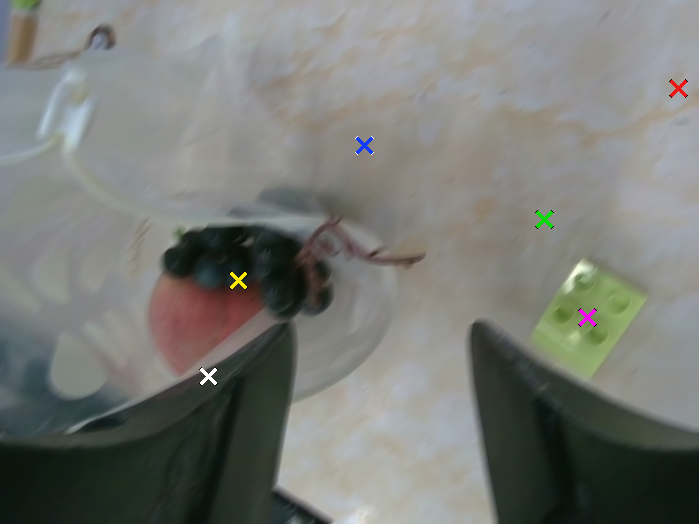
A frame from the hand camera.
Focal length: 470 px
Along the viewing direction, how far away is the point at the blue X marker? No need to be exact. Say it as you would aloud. two hundred eighty-six millimetres
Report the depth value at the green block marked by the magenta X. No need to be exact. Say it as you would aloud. one hundred ninety-five millimetres
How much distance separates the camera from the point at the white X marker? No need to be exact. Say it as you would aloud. one hundred one millimetres
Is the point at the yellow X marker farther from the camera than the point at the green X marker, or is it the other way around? the point at the yellow X marker
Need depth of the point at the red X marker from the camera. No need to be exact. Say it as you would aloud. one hundred ninety-two millimetres
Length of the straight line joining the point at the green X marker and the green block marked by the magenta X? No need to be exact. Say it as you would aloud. fifty-four millimetres
